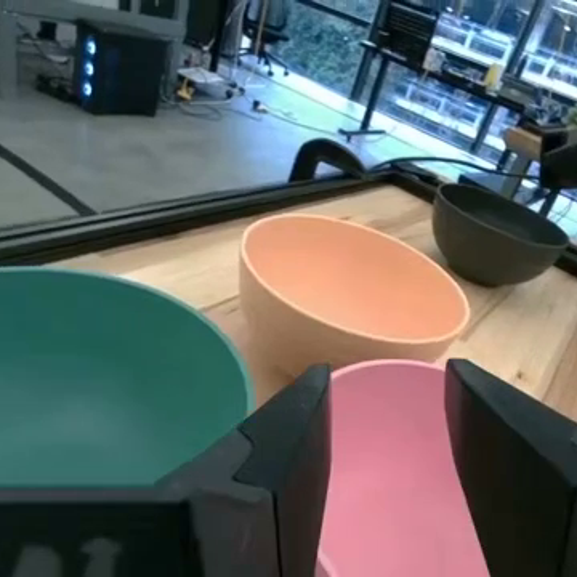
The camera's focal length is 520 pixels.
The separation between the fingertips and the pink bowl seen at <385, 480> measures 173 mm.
